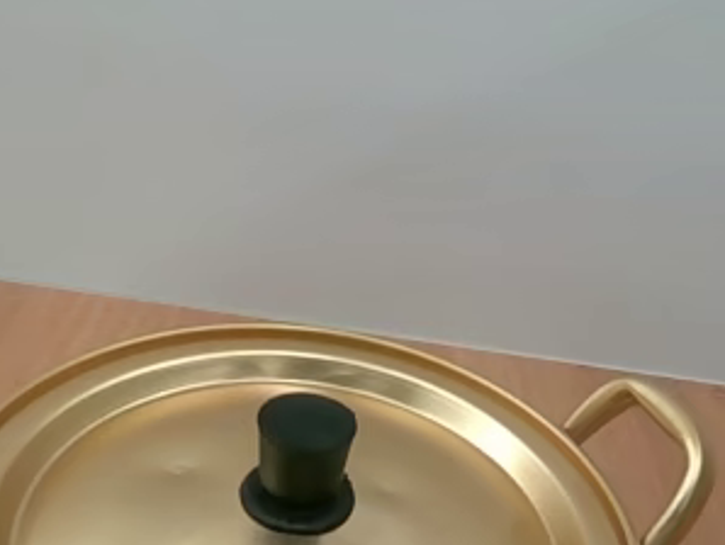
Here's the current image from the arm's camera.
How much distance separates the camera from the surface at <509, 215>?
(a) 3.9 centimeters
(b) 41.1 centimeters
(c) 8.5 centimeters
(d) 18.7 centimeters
b
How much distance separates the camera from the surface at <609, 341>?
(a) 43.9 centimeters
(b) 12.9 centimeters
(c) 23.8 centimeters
a
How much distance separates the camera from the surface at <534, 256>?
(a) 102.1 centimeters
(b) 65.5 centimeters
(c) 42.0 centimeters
c
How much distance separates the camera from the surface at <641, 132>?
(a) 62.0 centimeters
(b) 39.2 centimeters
b
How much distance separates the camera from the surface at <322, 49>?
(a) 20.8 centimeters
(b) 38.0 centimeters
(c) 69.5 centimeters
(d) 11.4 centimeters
b
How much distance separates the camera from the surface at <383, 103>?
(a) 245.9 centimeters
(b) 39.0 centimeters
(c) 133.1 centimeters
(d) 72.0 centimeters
b
